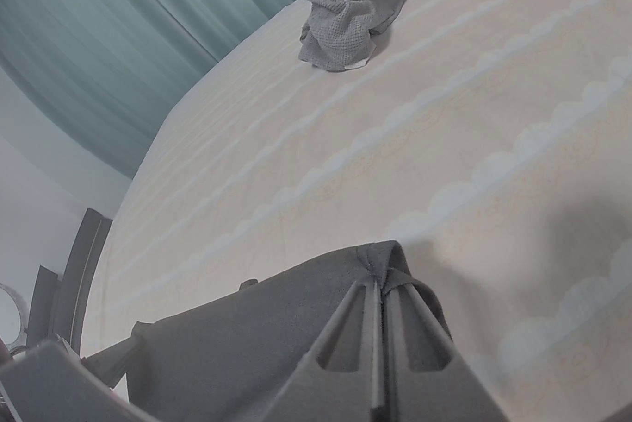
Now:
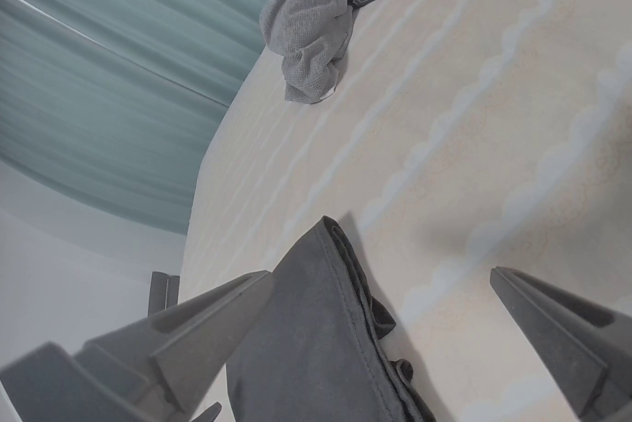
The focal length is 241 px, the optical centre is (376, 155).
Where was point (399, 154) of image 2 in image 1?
[464, 159]
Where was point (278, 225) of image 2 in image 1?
[244, 206]
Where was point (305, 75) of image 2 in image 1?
[340, 32]
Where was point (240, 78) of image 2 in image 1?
[241, 35]
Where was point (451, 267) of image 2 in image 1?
[534, 334]
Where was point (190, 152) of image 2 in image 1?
[164, 95]
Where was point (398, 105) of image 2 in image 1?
[467, 99]
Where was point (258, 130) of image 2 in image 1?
[248, 88]
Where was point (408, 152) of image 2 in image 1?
[480, 160]
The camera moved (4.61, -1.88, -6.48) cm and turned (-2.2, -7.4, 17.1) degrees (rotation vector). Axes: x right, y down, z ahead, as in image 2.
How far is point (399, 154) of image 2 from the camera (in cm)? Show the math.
Same point in image 1: (464, 159)
Lens distortion: small
Without the rotation = (464, 159) rotated by (2.2, 7.4, -17.1) degrees = (497, 117)
Disparity in x = 497 - 399 = 98 px
Pixels from centre = 497 - 376 = 121 px
Depth = (focal length × move right - pixels from centre × move ahead) / disparity = (241 × 4.61 - 121 × (-6.48)) / 98 = (1111.01 - (-784.08)) / 98 = 1895.09 / 98 = 19.3 cm
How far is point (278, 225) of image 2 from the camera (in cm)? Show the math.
Same point in image 1: (244, 206)
Lens distortion: too large to triangulate
Depth by eye ≈ 28.6 cm
